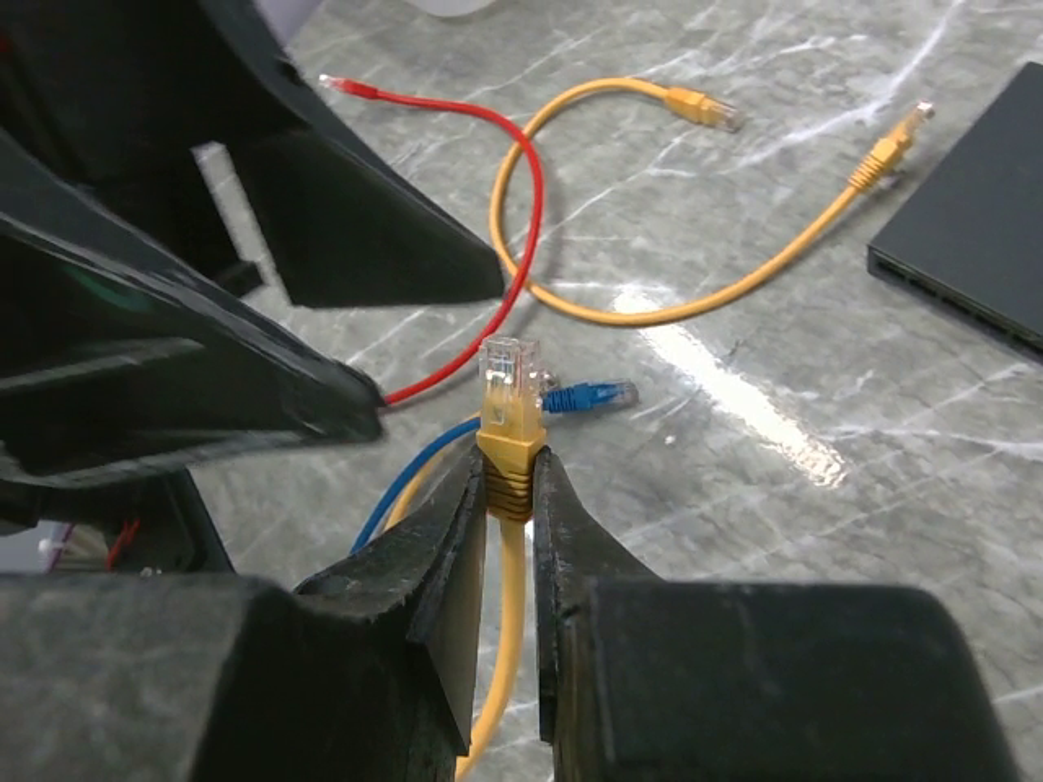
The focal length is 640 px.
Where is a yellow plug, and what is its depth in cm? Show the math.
Position in the image: (512, 435)
Edges: (507, 519), (514, 339)
Span in pixels = √((514 − 507)² + (519 − 339)²) = 180 px
True span ≈ 4.1 cm
Depth = focal length × true span / span in pixels = 640 × 4.1 / 180 = 14.6 cm
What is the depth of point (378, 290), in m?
0.183
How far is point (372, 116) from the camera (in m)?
0.486
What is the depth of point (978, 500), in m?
0.248
